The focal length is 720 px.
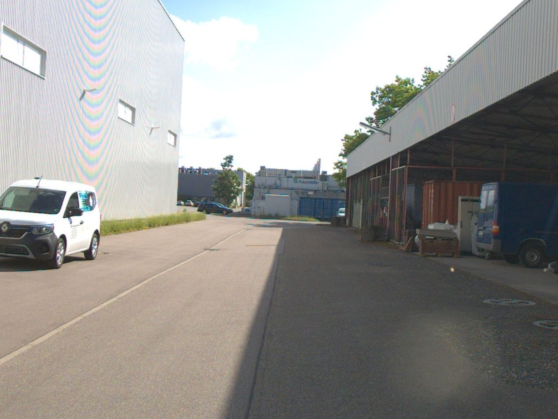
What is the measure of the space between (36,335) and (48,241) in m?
6.43

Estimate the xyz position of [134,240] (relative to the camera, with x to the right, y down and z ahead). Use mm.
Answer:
(-5523, 1116, 27247)

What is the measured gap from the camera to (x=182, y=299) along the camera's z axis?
1166 cm

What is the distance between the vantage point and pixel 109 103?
3713 cm

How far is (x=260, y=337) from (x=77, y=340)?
6.84 feet

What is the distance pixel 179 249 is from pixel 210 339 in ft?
53.6

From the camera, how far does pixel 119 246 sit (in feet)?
75.7

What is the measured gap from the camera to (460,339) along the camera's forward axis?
28.6 ft

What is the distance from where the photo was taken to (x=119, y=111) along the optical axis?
3914 centimetres

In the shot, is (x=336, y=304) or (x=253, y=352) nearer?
(x=253, y=352)

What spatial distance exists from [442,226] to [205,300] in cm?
1672

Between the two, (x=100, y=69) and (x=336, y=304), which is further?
(x=100, y=69)

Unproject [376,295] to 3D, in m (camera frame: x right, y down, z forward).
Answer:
(1.72, 1.44, 12.81)

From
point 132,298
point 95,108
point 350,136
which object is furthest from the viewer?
point 350,136

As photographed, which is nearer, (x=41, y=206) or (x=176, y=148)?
(x=41, y=206)

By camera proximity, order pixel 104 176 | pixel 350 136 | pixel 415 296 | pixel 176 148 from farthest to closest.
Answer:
pixel 350 136
pixel 176 148
pixel 104 176
pixel 415 296

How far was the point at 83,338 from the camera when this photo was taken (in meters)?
8.34

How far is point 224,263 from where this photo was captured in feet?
62.8

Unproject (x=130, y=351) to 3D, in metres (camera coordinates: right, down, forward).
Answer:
(-1.57, 1.43, 7.57)

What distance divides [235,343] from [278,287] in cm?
563

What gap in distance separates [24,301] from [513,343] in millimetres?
6890

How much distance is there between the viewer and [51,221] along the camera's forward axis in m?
14.7

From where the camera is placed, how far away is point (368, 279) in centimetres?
1570
